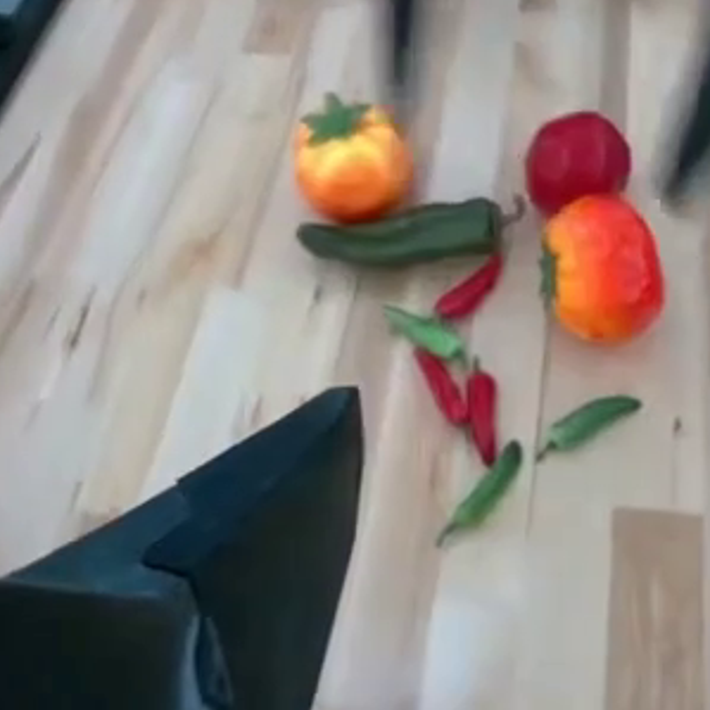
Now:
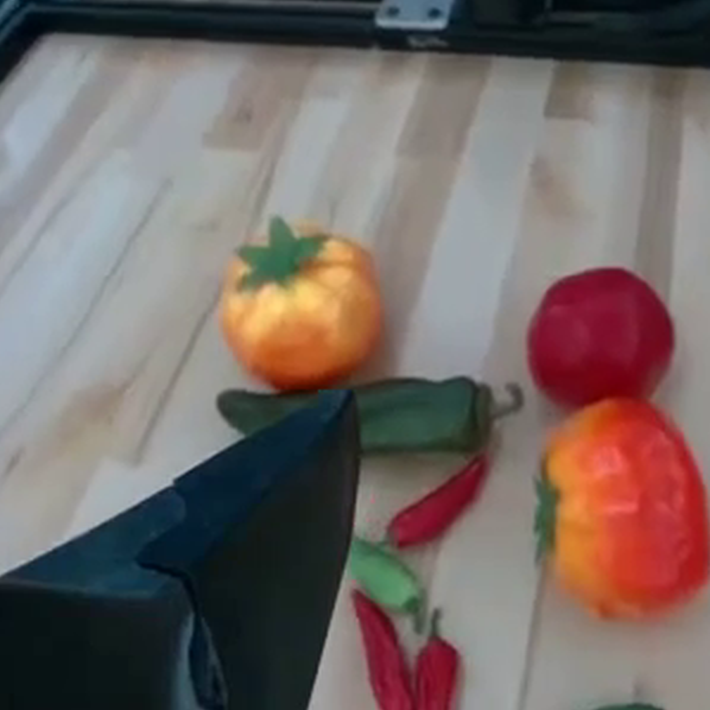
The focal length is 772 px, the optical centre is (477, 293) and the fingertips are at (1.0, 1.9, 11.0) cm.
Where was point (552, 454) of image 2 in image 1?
[550, 232]
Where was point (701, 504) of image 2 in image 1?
[655, 255]
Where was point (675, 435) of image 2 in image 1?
[637, 215]
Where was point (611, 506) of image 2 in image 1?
[594, 254]
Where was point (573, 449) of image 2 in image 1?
[565, 227]
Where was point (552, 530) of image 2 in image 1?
[553, 281]
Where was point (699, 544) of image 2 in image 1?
[654, 278]
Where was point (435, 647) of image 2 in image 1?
[477, 376]
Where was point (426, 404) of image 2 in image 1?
[454, 218]
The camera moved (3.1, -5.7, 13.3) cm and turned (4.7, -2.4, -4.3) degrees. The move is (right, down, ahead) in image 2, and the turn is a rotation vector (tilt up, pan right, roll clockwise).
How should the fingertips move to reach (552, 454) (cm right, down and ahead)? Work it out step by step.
Match in image 1: (550, 232)
Lens distortion: small
With the camera's turn undone = (550, 232) rotated by (-4.7, 2.4, 4.3) degrees = (585, 302)
Shift in y = 302 - 454 = -152 px
Pixels from centre = 302 - 293 = 9 px
Depth = (focal length * move down - pixels from centre * move ahead) / shift = (772 * (-5.7) - 9 * 13.3) / (-152) = (-4400.4 - 119.7) / (-152) = -4520.1 / (-152) = 29.7 cm
Right of the camera = (x - centre x) * depth / focal length = (552 - 477) * 29.7 / 772 = 2.9 cm
Down from the camera = (y - centre y) * depth / focal length = (454 - 293) * 29.7 / 772 = 6.2 cm
Offset = (right, down, depth) - fingertips = (2.9, 6.2, 29.7) - (1.0, 1.9, 11.0) = (1.9, 4.3, 18.7) cm
Would closing now pinch that exact spot? no
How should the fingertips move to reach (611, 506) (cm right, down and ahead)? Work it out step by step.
Match in image 1: (594, 254)
Lens distortion: small
With the camera's turn undone = (594, 254) rotated by (-4.7, 2.4, 4.3) degrees = (627, 327)
Shift in y = 327 - 506 = -179 px
Pixels from centre = 327 - 293 = 34 px
Depth = (focal length * move down - pixels from centre * move ahead) / shift = (772 * (-5.7) - 34 * 13.3) / (-179) = (-4400.4 - 452.2) / (-179) = -4852.6 / (-179) = 27.1 cm
Right of the camera = (x - centre x) * depth / focal length = (611 - 477) * 27.1 / 772 = 4.7 cm
Down from the camera = (y - centre y) * depth / focal length = (506 - 293) * 27.1 / 772 = 7.5 cm
Offset = (right, down, depth) - fingertips = (4.7, 7.5, 27.1) - (1.0, 1.9, 11.0) = (3.7, 5.6, 16.1) cm
Would closing now pinch that exact spot? no
